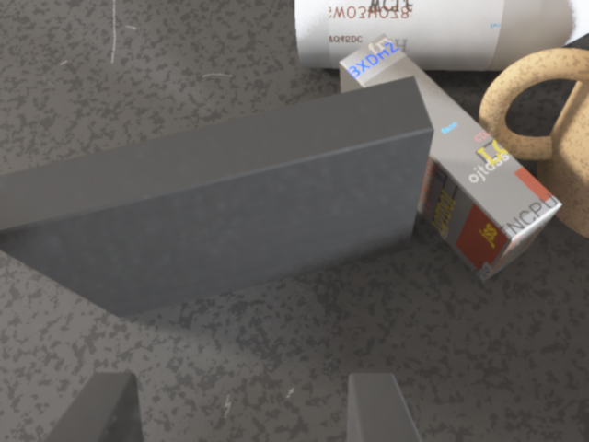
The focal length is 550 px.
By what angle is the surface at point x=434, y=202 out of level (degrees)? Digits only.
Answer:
90
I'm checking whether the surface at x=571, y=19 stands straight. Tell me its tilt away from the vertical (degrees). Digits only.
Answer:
23
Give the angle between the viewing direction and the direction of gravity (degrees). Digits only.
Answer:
24
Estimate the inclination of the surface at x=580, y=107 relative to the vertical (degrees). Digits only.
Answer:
2
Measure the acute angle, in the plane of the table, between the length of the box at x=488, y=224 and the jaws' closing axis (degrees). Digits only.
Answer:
55
